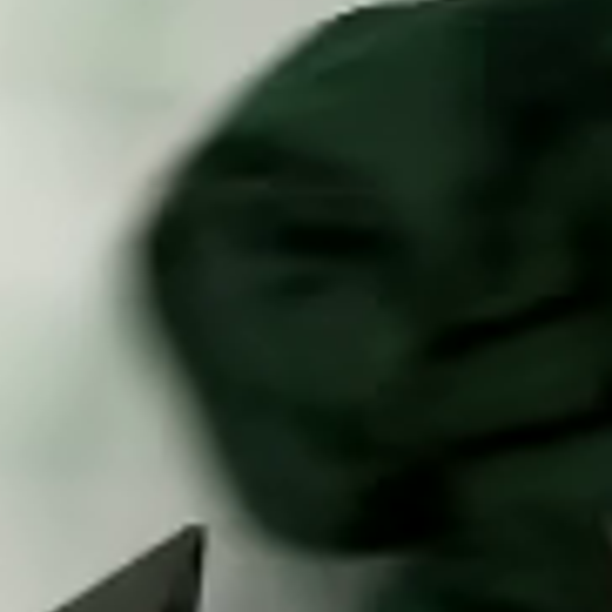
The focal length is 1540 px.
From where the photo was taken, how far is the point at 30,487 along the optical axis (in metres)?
0.351

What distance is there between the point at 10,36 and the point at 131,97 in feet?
0.100

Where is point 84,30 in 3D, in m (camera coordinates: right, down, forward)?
(-0.051, -0.064, 0.357)

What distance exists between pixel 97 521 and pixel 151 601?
0.614 ft

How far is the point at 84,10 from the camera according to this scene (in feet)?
1.170

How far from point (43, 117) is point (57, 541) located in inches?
3.79

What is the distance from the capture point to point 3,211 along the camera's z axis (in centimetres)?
35.3

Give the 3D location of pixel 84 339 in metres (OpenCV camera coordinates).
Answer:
(-0.050, 0.008, 0.354)

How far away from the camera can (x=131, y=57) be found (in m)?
0.357

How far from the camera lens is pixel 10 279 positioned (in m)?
0.353

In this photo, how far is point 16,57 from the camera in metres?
0.355

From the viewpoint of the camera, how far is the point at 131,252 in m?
0.356

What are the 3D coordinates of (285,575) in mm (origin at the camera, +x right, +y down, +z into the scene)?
(-5, 62, 356)

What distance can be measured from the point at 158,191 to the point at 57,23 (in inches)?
1.77

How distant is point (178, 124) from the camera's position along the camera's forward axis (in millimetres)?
358

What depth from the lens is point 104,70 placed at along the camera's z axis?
357 millimetres
